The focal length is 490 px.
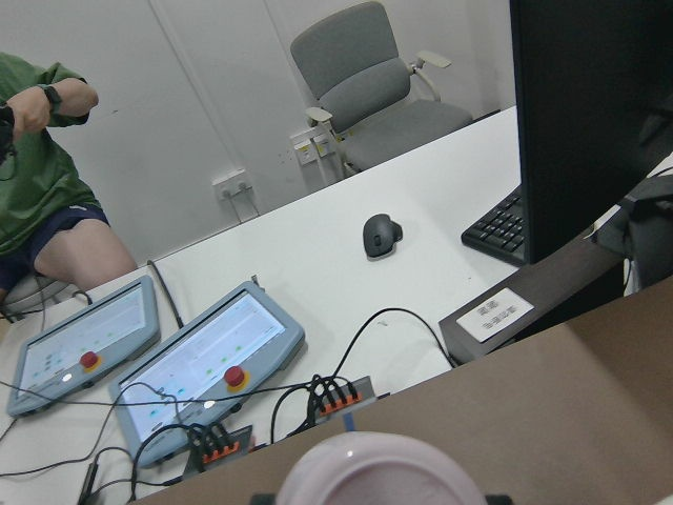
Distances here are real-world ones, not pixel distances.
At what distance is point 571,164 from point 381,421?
1.069 ft

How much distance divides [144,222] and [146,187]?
195mm

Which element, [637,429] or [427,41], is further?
[427,41]

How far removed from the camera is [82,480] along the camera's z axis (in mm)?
716

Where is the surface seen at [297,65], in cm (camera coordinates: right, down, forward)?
(-16.4, -74.6, 195.8)

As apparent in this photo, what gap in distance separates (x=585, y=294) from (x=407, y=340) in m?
0.243

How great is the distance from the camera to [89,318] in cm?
100.7

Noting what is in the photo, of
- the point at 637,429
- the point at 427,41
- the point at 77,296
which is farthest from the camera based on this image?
the point at 427,41

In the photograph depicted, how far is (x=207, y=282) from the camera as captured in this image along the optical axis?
100.7 cm

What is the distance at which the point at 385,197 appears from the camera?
102.0cm

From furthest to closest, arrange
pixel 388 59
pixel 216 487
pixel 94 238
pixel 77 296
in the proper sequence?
pixel 388 59 > pixel 94 238 > pixel 77 296 > pixel 216 487

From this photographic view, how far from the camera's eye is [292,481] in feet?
0.600

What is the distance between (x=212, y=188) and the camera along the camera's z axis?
7.784 ft

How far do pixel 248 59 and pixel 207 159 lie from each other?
1.626ft

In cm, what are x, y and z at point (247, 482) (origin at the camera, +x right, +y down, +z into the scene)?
(-9.2, 23.6, 49.6)

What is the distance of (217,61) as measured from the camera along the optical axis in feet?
6.794

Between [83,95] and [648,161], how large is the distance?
1.259m

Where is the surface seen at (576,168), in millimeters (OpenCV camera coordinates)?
(247, -85, 502)

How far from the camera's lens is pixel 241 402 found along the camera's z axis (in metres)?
0.703

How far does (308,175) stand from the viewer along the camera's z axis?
8.012 ft

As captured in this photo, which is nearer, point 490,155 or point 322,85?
point 490,155

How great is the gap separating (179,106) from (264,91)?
1.244ft

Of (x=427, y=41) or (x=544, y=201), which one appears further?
(x=427, y=41)
